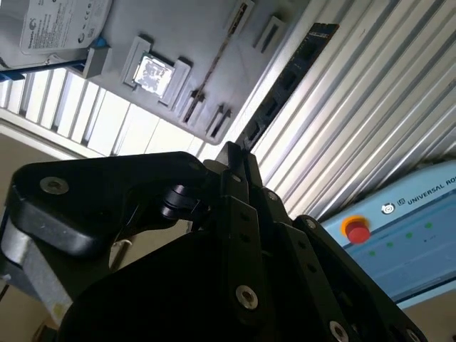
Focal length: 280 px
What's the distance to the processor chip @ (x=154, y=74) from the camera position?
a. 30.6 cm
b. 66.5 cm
a.
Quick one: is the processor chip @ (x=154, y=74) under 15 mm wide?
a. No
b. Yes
a.
